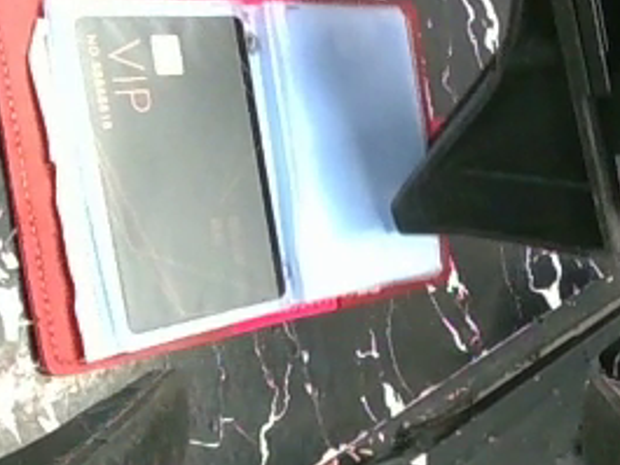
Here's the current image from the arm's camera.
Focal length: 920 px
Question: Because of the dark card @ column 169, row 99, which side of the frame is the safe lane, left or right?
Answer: Right.

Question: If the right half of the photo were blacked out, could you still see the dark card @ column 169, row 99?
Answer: Yes.

